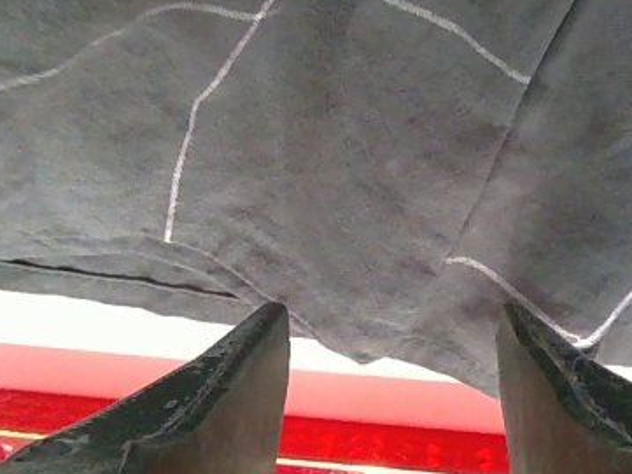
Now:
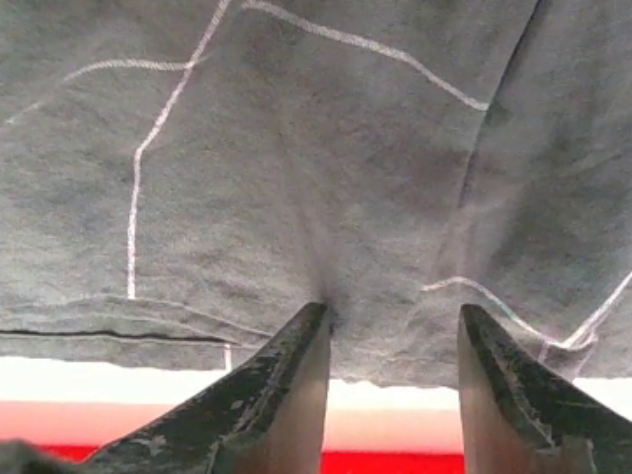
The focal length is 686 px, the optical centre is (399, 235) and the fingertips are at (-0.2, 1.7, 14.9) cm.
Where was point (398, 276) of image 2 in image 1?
[423, 242]
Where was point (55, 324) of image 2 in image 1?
[96, 261]
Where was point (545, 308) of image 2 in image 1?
[575, 298]
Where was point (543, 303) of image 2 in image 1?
[573, 293]
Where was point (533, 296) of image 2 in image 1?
[562, 286]
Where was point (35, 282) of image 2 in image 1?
[84, 215]
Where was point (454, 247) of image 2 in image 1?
[481, 223]
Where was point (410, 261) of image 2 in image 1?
[437, 227]
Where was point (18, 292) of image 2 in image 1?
[67, 224]
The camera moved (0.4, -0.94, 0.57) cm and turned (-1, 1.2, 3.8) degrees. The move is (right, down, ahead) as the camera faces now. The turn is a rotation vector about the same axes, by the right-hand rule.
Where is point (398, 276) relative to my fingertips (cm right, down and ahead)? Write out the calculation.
Match in image 1: (423, 242)
Lens distortion: small
With the camera's turn undone = (423, 242) rotated by (1, -1.2, -3.8) degrees = (409, 229)
Disparity in y = 229 − 276 = -47 px
Pixels from centre = 229 − 235 = -6 px
Depth = (focal length × move down − pixels from centre × move ahead) / disparity = (686 × (-0.94) − (-6) × 0.57) / (-47) = (-644.84 − (-3.42)) / (-47) = -641.42 / (-47) = 13.6 cm
Right of the camera = (x − centre x) × depth / focal length = (398 − 399) × 13.6 / 686 = 0.0 cm
Down from the camera = (y − centre y) × depth / focal length = (276 − 235) × 13.6 / 686 = 0.8 cm
Offset = (right, down, depth) − fingertips = (0.0, 0.8, 13.6) − (-0.2, 1.7, 14.9) = (0.2, -0.9, -1.3) cm
Between the fingers? maybe
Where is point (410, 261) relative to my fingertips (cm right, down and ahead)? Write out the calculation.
Match in image 1: (437, 227)
Lens distortion: small
With the camera's turn undone = (437, 227) rotated by (1, -1.2, -3.8) degrees = (422, 213)
Disparity in y = 213 − 261 = -48 px
Pixels from centre = 213 − 235 = -22 px
Depth = (focal length × move down − pixels from centre × move ahead) / disparity = (686 × (-0.94) − (-22) × 0.57) / (-48) = (-644.84 − (-12.54)) / (-48) = -632.3 / (-48) = 13.2 cm
Right of the camera = (x − centre x) × depth / focal length = (410 − 399) × 13.2 / 686 = 0.2 cm
Down from the camera = (y − centre y) × depth / focal length = (261 − 235) × 13.2 / 686 = 0.5 cm
Offset = (right, down, depth) − fingertips = (0.2, 0.5, 13.2) − (-0.2, 1.7, 14.9) = (0.4, -1.2, -1.7) cm
Between the fingers? no
